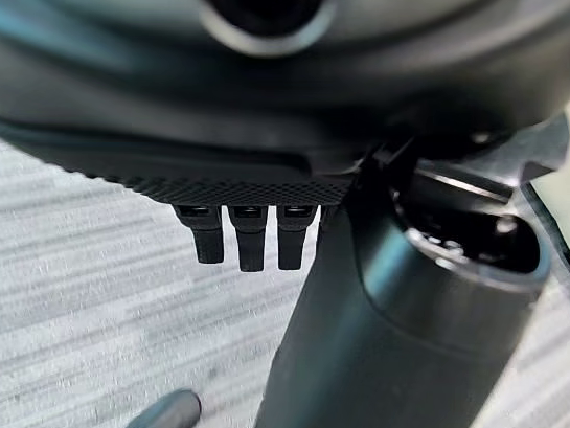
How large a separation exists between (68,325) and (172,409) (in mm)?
231

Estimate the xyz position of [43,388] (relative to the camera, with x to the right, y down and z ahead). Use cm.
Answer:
(-39.4, 28.5, 49.2)

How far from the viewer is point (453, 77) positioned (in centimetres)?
4.9

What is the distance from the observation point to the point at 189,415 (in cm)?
48.9

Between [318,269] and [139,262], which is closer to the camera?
[318,269]

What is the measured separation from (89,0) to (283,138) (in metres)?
0.03

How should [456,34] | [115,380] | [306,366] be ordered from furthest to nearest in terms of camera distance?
[115,380] > [306,366] > [456,34]

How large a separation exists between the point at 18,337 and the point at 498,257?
0.69 m

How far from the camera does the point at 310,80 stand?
50 mm

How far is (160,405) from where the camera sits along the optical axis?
0.49 metres

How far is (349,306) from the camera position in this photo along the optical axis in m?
0.06

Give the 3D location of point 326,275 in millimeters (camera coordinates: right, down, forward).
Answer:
(9, 13, 68)

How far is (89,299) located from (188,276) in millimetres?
172

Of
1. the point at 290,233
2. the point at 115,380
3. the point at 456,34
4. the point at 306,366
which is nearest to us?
the point at 456,34

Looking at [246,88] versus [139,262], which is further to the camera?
[139,262]

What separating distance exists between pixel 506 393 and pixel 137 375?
0.80m

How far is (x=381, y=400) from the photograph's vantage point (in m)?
0.06

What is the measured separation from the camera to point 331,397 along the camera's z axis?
6.5cm

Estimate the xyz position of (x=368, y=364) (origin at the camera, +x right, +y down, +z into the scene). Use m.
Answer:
(0.016, 0.029, 0.059)

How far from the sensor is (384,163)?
0.07 m

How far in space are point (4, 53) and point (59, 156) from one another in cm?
2.1

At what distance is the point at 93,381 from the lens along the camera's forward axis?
512 millimetres

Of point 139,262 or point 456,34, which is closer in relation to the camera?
point 456,34
